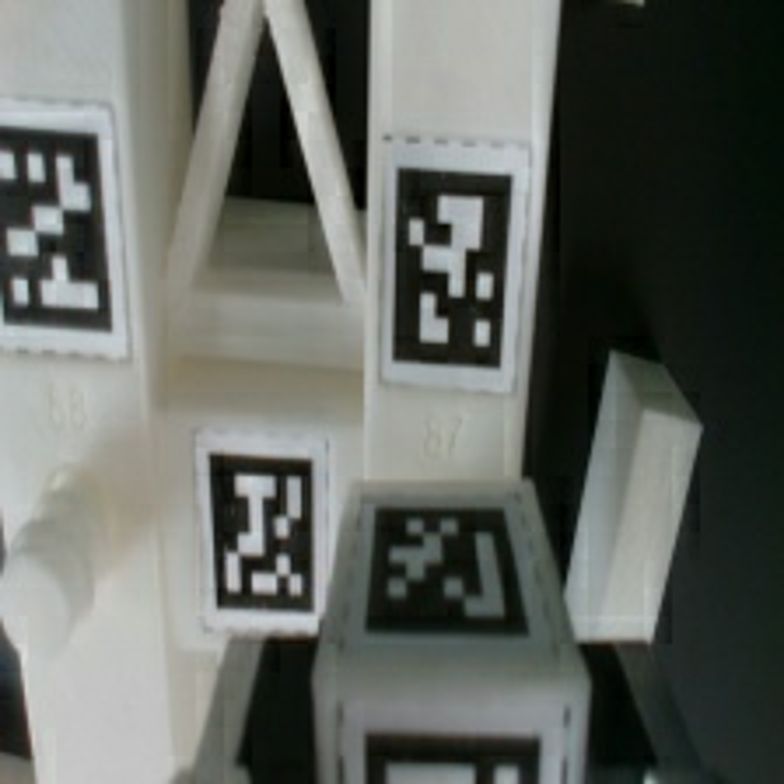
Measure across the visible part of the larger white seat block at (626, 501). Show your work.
Physical span ≈ 3.3 cm
Opposite edges: (587, 494), (680, 512)
Span in pixels = √((680 − 587)² + (512 − 494)²) = 95 px
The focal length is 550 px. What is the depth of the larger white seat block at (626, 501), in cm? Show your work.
Depth = focal length × physical span / span in pixels = 550 × 3.3 / 95 = 19.1 cm
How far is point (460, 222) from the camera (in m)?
0.093
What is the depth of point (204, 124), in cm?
9.9
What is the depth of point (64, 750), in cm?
11.3
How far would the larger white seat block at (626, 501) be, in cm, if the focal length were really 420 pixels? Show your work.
Depth = focal length × physical span / span in pixels = 420 × 3.3 / 95 = 14.6 cm
